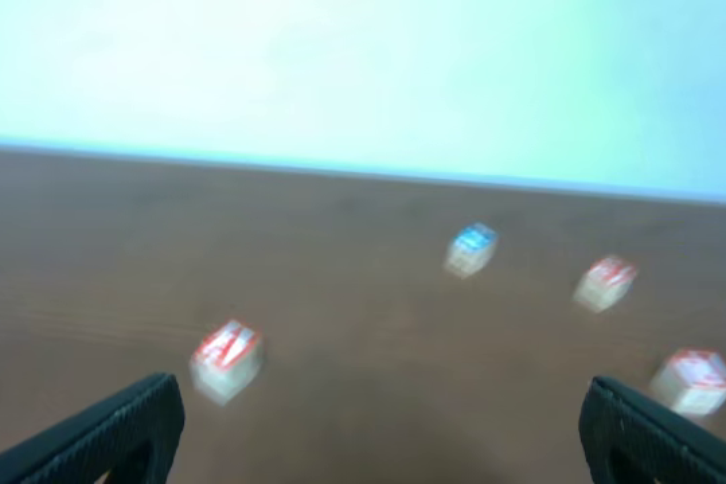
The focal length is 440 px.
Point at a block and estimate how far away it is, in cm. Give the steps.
Location: (693, 385)
Endpoints: (669, 358), (718, 407)
Size in pixels = √((718 - 669)² + (407 - 358)²) = 69 px
True size ≈ 4.7 cm
Distance from the camera = focal length · true size / size in pixels = 440 · 4.7 / 69 = 30.0 cm
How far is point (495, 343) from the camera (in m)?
0.363
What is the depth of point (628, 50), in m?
0.560
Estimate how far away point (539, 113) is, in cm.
60.1
